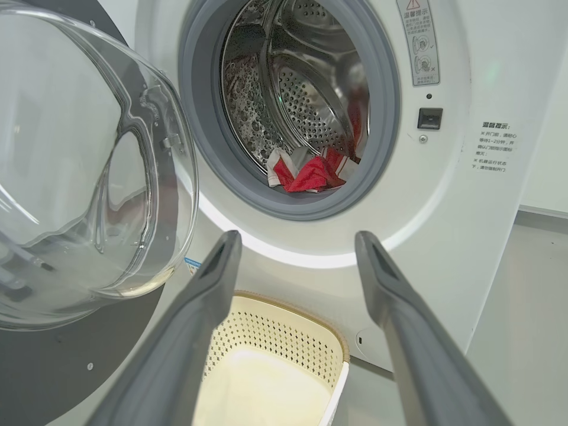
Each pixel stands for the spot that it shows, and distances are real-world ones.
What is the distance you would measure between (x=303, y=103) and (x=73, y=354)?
2.274 ft

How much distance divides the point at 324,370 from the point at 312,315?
0.389 feet

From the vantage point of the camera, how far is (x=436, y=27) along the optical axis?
0.858 ft

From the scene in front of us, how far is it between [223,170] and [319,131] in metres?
0.372

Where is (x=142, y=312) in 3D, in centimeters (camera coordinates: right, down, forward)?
(-18.6, 13.0, 37.5)

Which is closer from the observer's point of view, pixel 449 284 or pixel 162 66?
pixel 449 284

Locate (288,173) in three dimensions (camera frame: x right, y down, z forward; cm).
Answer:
(0.7, -7.4, 54.6)

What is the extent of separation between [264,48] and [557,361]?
913mm

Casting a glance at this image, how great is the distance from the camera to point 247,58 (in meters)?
0.705

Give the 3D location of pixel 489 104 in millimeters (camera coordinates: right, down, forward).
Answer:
(177, -94, 255)

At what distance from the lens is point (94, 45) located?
0.899 ft

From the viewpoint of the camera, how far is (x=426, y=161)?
12.59 inches

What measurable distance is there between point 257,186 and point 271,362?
1.159 feet

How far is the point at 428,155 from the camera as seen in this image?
31.5 cm

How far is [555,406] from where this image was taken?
0.446 metres

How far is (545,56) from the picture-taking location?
222 mm

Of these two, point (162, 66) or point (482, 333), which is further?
point (482, 333)

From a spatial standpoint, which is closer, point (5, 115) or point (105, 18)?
point (5, 115)

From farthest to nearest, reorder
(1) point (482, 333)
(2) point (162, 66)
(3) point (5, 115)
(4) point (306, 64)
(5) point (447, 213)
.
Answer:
(4) point (306, 64)
(1) point (482, 333)
(2) point (162, 66)
(5) point (447, 213)
(3) point (5, 115)

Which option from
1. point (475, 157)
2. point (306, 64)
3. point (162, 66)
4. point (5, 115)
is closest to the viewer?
point (5, 115)

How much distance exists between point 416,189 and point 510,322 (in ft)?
1.618

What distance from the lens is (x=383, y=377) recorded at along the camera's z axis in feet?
1.719

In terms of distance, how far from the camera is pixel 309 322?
19.60 inches
